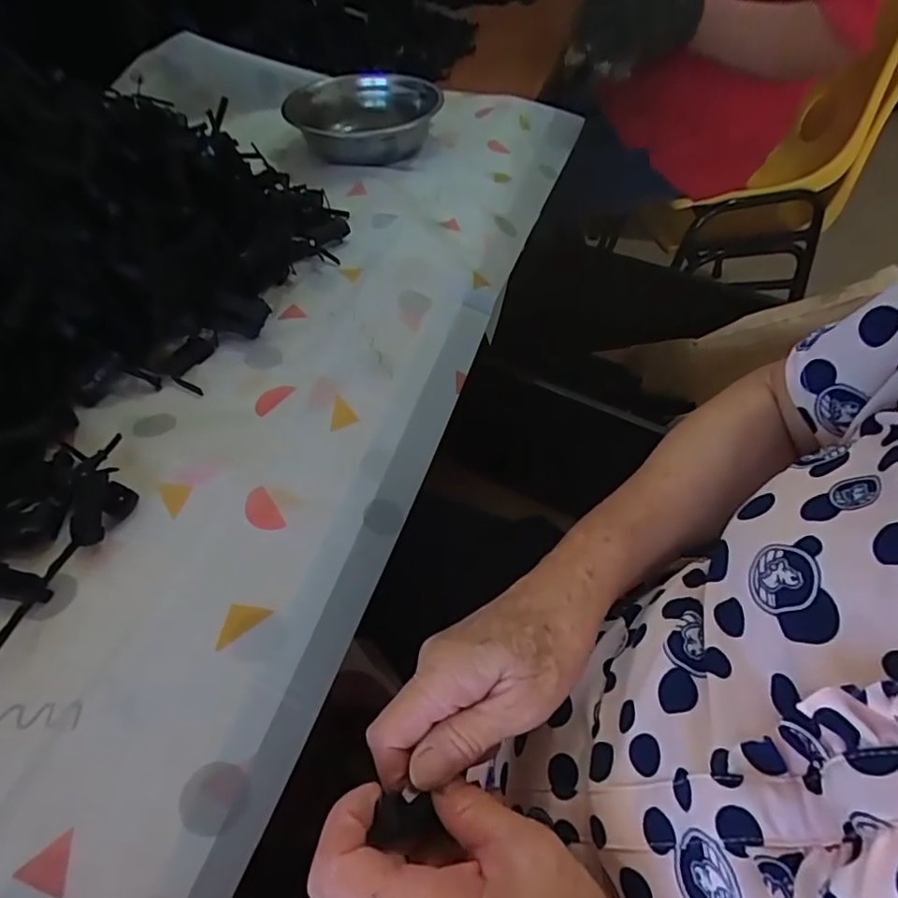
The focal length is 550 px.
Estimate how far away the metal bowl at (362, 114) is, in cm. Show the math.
Edge pixels: (281, 107), (440, 107)
Actual size ≈ 22.5 cm
Size in pixels = 440 − 281 = 159 px
Depth = focal length × actual size ÷ size in pixels = 550 × 22.5 ÷ 159 = 77.8 cm
